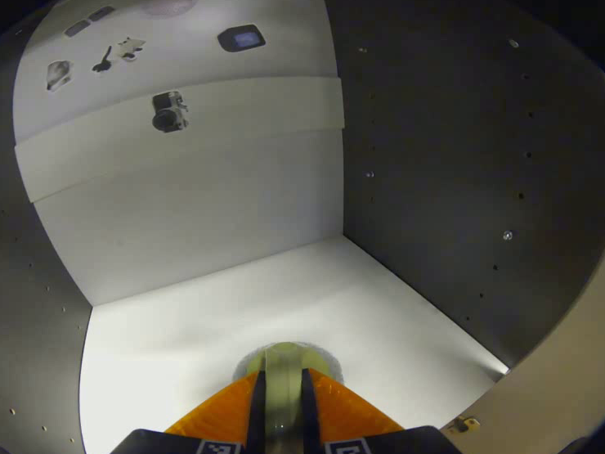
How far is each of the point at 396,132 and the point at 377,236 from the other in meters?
0.137

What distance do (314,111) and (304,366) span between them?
0.922 ft

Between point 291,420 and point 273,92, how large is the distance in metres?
0.304

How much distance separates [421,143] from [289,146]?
0.467ft

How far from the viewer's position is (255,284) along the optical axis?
282 mm

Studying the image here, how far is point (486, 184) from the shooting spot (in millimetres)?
153

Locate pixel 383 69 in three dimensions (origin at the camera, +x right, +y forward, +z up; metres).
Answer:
(0.079, 0.199, 0.172)

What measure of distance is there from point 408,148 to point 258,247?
214 millimetres

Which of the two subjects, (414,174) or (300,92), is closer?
(414,174)

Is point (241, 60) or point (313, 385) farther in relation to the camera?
point (241, 60)

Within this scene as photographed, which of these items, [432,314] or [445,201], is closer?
[445,201]

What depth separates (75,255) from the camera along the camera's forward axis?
20.5 cm

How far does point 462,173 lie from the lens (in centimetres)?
17.0

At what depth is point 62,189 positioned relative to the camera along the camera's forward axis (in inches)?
6.90

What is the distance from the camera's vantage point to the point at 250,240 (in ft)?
1.015

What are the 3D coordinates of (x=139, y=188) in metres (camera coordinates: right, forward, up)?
(-0.160, 0.221, 0.048)

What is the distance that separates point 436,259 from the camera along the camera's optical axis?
8.58 inches

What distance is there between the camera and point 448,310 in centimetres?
21.1

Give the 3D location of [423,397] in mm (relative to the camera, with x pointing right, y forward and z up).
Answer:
(95, 141, -140)

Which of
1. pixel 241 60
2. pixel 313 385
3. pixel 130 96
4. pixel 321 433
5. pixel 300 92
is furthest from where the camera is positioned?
pixel 300 92

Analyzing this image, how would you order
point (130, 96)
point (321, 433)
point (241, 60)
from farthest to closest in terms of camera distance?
point (241, 60)
point (130, 96)
point (321, 433)

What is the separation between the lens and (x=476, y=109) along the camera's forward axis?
0.136 meters

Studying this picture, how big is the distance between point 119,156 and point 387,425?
29.6 centimetres
